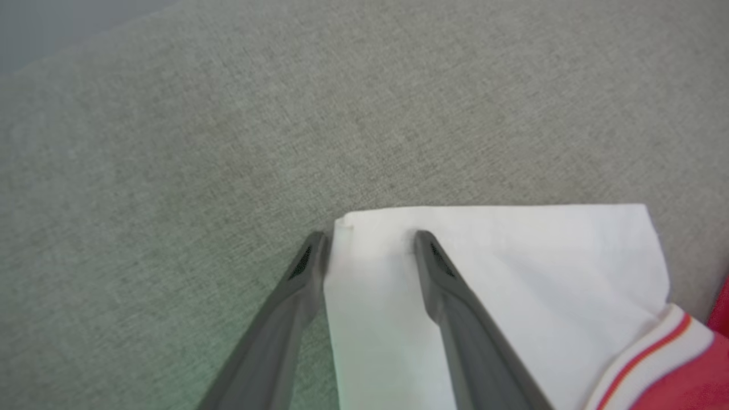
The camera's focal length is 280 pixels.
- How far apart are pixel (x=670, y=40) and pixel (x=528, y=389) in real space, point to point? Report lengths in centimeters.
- 22.5 cm
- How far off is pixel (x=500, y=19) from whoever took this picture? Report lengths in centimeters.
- 13.5 cm
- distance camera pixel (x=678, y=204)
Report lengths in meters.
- 0.135 m
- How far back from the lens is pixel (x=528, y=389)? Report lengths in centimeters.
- 5.4 cm
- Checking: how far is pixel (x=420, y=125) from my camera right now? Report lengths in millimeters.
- 120 mm
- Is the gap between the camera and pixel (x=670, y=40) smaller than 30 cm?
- Yes
